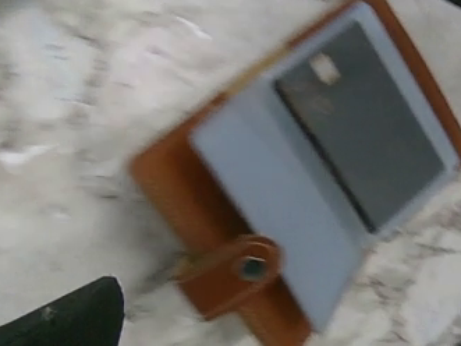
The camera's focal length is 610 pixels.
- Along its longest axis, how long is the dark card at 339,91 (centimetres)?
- It's 8.2 centimetres long.
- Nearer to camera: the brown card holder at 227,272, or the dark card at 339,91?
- Looks like the brown card holder.
